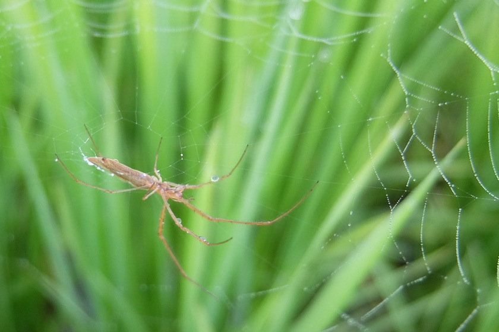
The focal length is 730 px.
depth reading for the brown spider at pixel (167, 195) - 0.107 meters
